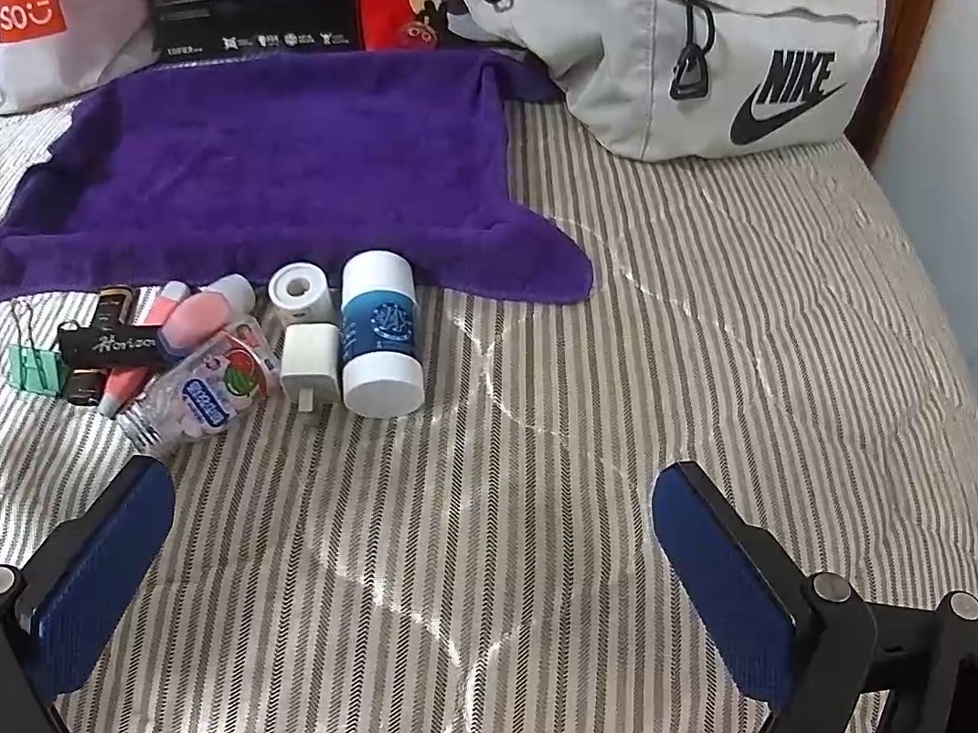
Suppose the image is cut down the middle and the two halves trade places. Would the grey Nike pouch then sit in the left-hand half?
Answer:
yes
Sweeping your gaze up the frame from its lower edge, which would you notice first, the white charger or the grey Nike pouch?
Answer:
the white charger
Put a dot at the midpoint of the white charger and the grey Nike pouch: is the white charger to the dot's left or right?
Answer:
left
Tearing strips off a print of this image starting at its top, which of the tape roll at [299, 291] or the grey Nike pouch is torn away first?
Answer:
the grey Nike pouch
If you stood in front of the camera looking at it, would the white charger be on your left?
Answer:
no
